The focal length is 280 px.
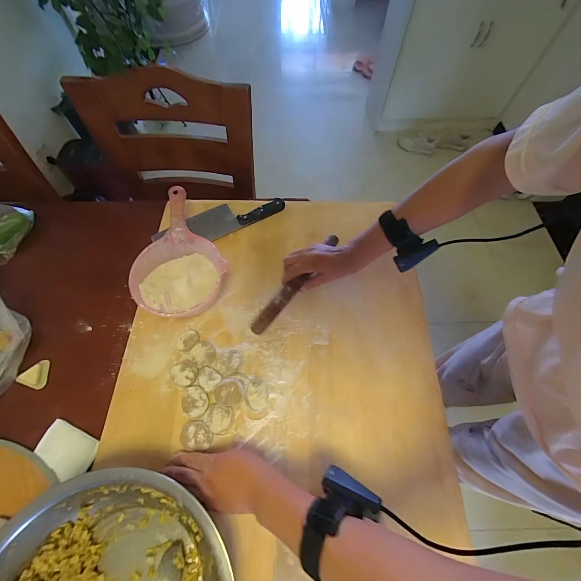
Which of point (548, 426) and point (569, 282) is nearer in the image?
point (569, 282)

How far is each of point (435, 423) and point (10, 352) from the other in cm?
72.7

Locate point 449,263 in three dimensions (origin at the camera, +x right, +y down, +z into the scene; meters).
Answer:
(0.789, -0.135, 1.365)

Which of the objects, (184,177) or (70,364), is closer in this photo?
(70,364)

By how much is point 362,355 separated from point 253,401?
8.07 inches

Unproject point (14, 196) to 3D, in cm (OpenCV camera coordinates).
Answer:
(-66.5, -22.7, 66.3)

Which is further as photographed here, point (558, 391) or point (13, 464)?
point (13, 464)

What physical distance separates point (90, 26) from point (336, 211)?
159.6cm

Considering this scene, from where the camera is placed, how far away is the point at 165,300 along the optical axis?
479 mm

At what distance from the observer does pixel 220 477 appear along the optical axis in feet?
1.197

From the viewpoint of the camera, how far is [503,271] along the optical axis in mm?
1324

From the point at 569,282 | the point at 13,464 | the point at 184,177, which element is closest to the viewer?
the point at 569,282

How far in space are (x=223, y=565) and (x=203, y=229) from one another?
538 millimetres

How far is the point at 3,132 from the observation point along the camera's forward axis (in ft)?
1.911

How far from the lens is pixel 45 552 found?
1.148 feet

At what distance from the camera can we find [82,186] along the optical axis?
1.480m

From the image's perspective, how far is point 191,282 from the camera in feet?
1.716

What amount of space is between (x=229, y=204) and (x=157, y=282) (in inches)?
9.68

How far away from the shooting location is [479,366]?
598 mm

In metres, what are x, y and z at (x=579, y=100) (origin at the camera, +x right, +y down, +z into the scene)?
(0.258, -0.170, 0.246)

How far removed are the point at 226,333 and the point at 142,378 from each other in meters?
0.157

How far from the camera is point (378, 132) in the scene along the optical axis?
2152mm

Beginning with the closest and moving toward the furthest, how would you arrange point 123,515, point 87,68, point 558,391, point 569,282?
point 569,282, point 558,391, point 123,515, point 87,68
